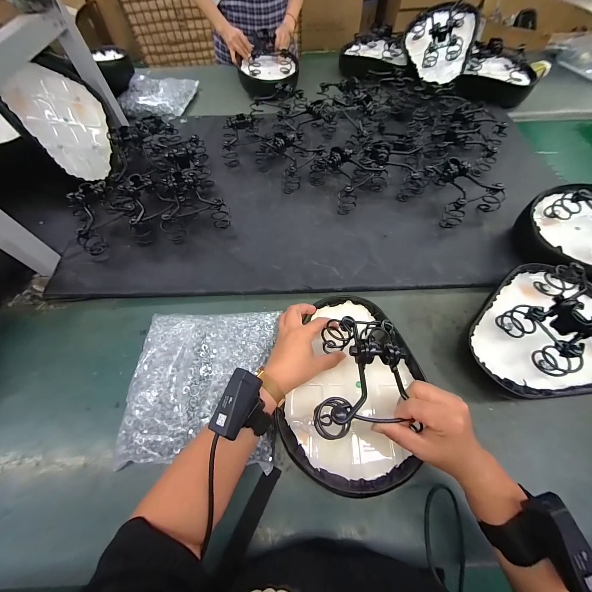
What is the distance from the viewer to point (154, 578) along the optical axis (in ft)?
0.698

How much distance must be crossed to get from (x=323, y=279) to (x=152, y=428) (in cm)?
39.6

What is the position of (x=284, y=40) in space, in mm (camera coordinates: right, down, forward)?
(-44, -941, 955)

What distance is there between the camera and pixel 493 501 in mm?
268

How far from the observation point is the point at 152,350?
1.525 feet

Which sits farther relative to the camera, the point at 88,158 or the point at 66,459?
the point at 88,158

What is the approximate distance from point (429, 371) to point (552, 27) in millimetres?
2182

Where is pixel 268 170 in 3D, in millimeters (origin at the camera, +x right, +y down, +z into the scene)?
(-76, -346, 717)

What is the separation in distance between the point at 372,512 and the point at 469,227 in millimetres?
606

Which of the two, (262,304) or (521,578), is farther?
(262,304)

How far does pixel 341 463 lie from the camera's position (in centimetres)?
36.2

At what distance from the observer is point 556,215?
52.5cm

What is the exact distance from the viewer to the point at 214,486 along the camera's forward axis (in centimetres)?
27.4

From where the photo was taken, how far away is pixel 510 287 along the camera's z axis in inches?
19.04

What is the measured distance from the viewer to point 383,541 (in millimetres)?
350

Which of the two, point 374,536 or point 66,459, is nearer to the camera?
point 374,536

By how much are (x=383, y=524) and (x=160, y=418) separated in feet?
1.180

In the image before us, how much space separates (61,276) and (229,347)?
420mm

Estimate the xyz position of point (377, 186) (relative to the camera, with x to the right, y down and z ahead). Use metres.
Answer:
(0.211, -0.283, 0.670)

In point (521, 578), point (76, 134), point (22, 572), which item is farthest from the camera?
point (76, 134)

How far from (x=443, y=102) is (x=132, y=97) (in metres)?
1.000

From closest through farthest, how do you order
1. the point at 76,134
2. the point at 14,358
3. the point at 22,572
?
the point at 22,572
the point at 14,358
the point at 76,134

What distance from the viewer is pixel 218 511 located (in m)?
0.280
